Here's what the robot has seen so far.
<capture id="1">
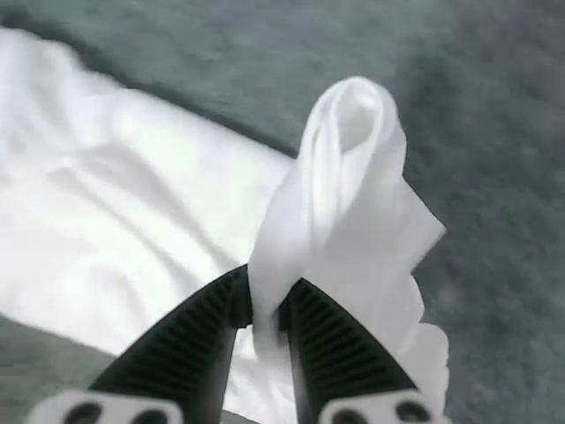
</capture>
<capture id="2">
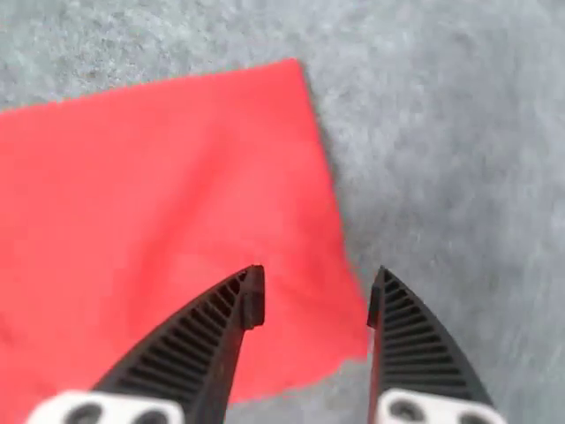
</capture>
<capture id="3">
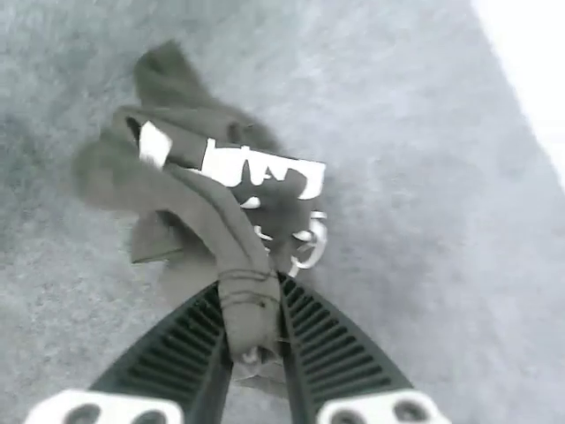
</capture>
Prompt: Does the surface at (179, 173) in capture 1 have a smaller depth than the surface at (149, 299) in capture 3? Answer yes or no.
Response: yes

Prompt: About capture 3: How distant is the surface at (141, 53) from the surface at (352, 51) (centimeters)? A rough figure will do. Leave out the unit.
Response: 16

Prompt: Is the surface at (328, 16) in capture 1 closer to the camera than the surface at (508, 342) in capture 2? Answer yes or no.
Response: yes

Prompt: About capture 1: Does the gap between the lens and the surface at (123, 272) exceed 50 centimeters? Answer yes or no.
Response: no

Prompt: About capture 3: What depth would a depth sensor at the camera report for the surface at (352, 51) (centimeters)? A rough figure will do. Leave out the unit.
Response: 31

